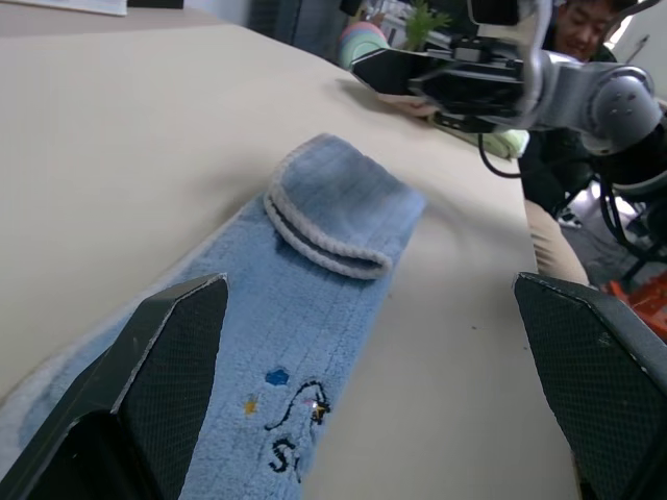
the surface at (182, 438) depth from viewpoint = 73 millimeters.
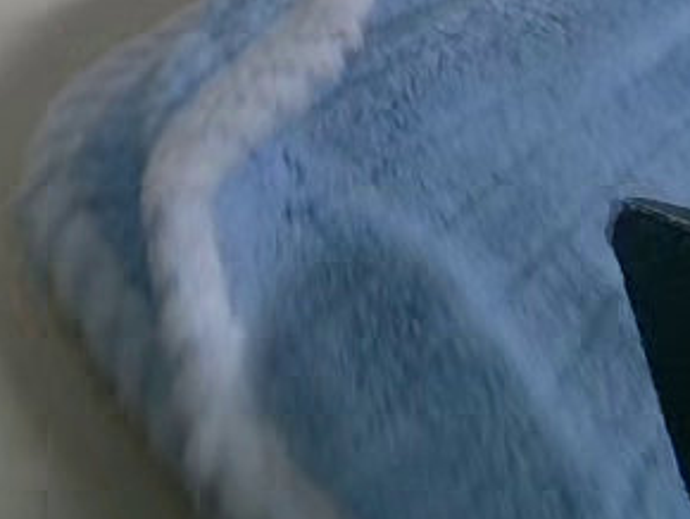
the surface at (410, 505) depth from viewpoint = 107 millimeters.
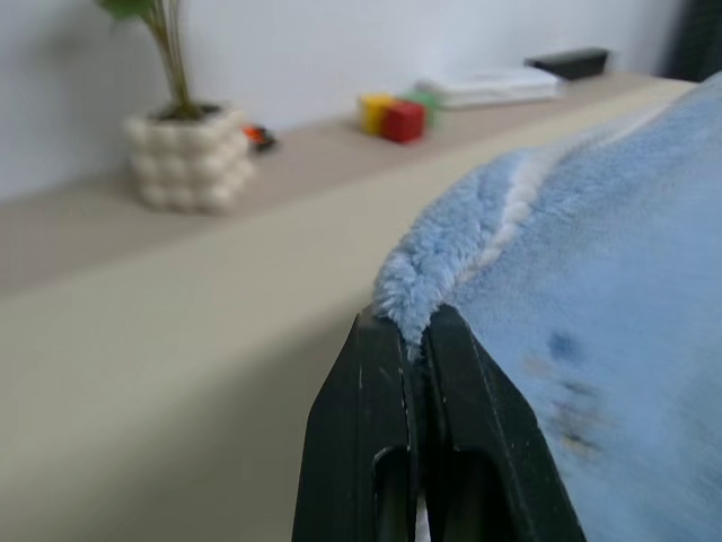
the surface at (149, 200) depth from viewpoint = 428 millimeters.
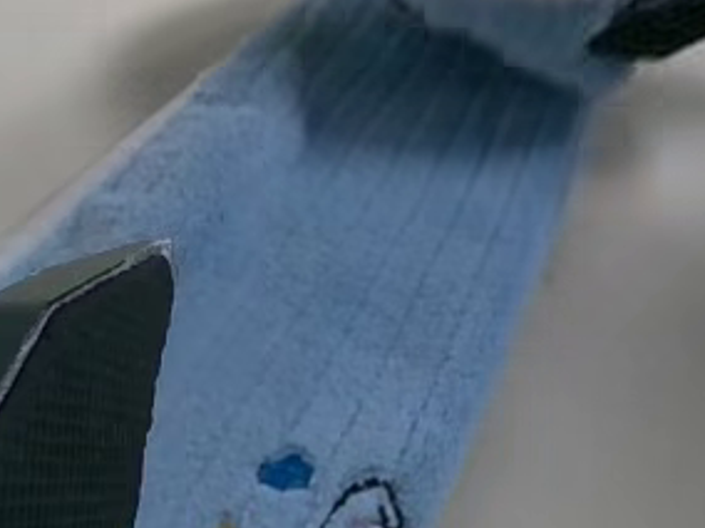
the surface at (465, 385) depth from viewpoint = 225 millimeters.
